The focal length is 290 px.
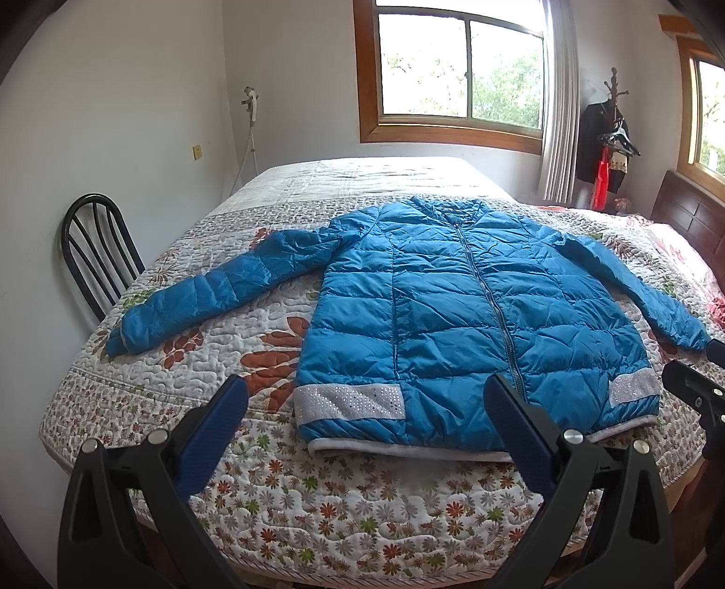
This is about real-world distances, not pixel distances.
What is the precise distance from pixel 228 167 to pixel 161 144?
73.5 centimetres

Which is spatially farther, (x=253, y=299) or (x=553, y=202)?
(x=553, y=202)

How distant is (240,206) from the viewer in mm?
843

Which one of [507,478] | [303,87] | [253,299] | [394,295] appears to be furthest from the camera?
[303,87]

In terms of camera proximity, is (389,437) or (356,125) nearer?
(389,437)

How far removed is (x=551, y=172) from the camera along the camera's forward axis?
5.621 feet

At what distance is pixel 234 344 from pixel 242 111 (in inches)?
79.81

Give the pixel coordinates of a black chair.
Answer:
(96, 254)

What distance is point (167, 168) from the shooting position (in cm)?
116.1

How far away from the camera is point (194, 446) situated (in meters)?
0.067

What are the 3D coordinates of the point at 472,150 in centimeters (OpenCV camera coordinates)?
(82.0, -108.3, 183.7)

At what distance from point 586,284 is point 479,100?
2075 millimetres

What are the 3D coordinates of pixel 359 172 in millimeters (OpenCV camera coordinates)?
(-12, -472, 1037)

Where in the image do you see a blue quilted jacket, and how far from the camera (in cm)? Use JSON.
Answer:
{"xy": [463, 319], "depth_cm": 30.5}

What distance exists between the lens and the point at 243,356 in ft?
1.064

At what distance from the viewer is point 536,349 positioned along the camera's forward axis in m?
0.260

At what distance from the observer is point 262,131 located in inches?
68.30

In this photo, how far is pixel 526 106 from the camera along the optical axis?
1665 mm

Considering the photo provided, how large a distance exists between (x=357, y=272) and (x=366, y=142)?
1.808 metres
